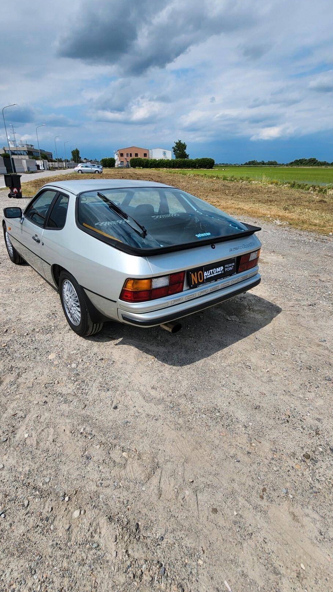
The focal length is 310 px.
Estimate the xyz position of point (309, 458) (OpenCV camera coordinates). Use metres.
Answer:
(0.92, 1.04, 2.02)

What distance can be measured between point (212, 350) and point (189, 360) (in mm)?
291

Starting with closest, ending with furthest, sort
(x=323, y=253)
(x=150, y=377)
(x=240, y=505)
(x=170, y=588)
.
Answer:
(x=170, y=588) → (x=240, y=505) → (x=150, y=377) → (x=323, y=253)

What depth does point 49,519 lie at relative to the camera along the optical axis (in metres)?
1.66

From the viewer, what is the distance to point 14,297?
4.09 meters

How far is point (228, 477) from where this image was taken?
6.23 ft

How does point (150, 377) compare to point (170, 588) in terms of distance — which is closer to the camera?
point (170, 588)

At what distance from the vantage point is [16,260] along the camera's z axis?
5.17m

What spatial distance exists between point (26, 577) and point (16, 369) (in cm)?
162

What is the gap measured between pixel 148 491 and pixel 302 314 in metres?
2.84

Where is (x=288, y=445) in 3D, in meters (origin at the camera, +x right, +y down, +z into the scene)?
(0.82, 1.00, 2.11)

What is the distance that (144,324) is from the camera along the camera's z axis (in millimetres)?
2401

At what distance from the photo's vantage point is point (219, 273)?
9.35 ft

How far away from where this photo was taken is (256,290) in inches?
178

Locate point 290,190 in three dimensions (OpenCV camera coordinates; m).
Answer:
(8.30, -7.11, 20.40)

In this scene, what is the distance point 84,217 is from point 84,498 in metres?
2.23

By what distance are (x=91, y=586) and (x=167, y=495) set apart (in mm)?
533

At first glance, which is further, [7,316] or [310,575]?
[7,316]

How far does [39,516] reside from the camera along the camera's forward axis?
1672 mm

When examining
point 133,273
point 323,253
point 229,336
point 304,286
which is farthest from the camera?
point 323,253

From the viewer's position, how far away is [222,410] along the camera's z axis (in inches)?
93.7

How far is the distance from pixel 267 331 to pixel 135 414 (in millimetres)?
1811

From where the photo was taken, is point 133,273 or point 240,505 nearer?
point 240,505
